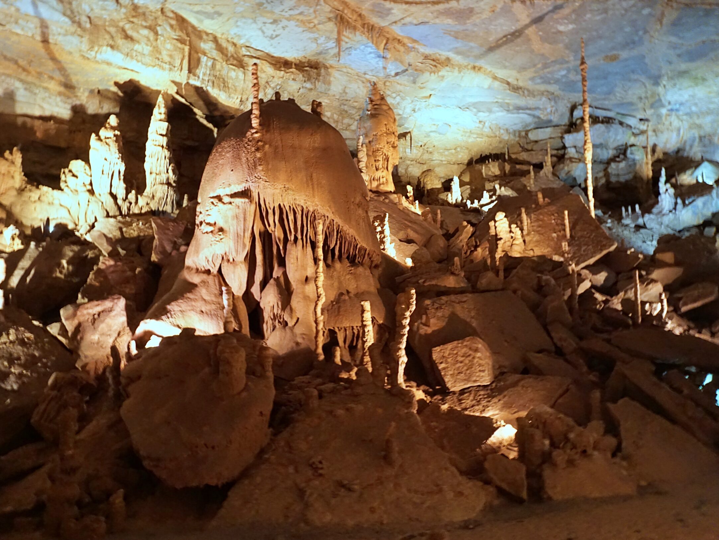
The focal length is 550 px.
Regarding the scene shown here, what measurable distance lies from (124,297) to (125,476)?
4326mm

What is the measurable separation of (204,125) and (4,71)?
5797 mm

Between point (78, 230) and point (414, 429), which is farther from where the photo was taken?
point (78, 230)

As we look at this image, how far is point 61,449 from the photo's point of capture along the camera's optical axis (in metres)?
5.56

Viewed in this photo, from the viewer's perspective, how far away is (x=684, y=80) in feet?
62.8

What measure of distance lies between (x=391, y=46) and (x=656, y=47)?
313 inches

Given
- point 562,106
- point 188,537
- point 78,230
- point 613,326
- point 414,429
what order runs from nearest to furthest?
point 188,537
point 414,429
point 613,326
point 78,230
point 562,106

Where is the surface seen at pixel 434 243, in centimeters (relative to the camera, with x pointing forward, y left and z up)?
(1378, -186, 65)

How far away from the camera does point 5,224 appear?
39.1 ft

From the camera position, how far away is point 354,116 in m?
20.8

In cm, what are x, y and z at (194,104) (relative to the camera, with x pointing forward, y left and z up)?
(1700, 513, 513)

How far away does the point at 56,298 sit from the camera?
10.5m

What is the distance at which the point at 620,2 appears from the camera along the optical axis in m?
14.0

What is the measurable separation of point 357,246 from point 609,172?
713 inches

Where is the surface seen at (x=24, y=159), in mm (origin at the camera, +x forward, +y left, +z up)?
(14797, 9160, 3008)

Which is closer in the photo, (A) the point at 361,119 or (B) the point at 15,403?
(B) the point at 15,403

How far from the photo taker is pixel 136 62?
14.5m

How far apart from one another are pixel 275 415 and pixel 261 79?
12.8 meters

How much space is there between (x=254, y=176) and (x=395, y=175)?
1627 cm

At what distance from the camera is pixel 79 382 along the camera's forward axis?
7.78 metres

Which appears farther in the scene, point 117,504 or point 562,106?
point 562,106

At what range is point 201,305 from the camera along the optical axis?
28.2ft

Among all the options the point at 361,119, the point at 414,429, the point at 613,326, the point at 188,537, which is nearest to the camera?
the point at 188,537
